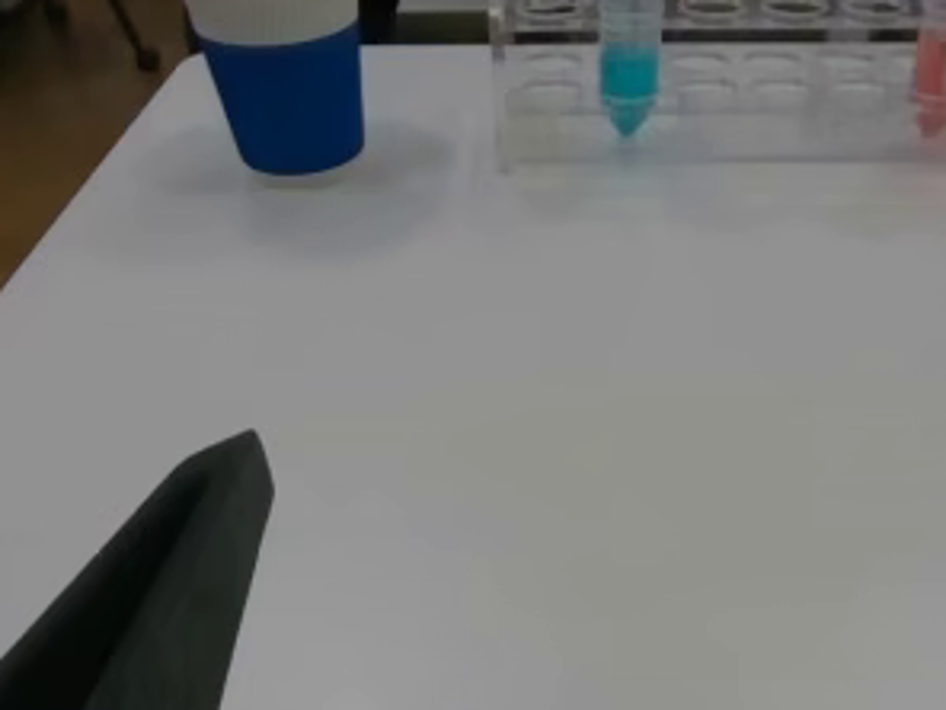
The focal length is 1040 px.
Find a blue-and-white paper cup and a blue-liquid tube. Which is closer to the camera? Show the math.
Blue-and-white paper cup: pixel (273, 1), depth ≈ 41.6 cm
Blue-liquid tube: pixel (634, 97), depth ≈ 47.4 cm
Depths: 41.6 < 47.4
Answer: blue-and-white paper cup
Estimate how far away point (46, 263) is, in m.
0.432
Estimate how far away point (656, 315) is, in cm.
40.7
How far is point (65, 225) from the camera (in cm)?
45.5
